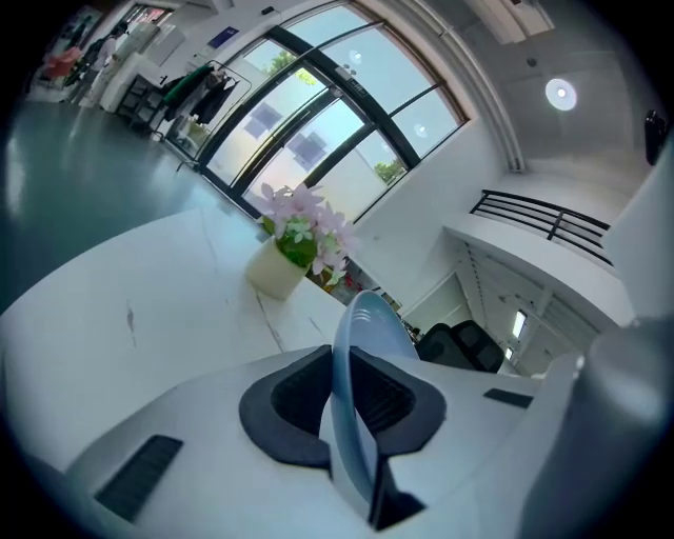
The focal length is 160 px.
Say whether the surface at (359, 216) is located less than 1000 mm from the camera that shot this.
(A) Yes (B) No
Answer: (B)
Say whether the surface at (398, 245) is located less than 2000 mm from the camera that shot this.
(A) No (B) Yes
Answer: (A)
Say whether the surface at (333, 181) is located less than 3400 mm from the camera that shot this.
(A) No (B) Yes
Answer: (B)
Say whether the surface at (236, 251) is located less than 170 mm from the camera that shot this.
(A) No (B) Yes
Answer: (A)
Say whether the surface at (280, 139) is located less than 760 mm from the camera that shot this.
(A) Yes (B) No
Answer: (B)
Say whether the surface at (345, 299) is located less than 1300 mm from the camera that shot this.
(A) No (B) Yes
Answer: (A)
